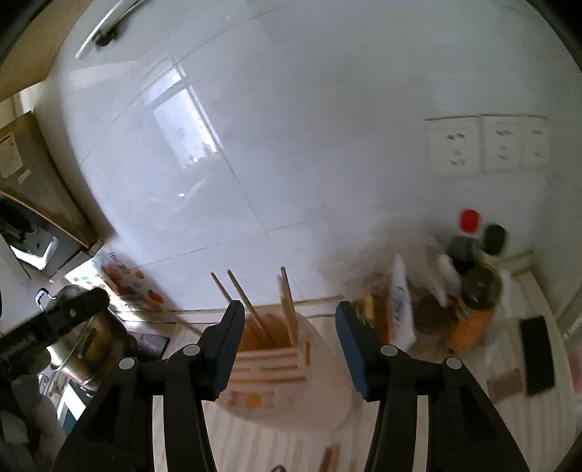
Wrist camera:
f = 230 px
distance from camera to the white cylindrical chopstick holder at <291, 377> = 7.4 inches.
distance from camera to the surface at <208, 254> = 16.2 inches.
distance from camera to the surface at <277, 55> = 7.7 inches.
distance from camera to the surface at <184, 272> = 18.2 inches.
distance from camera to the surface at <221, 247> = 15.5 inches.
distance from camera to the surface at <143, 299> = 23.7 inches.
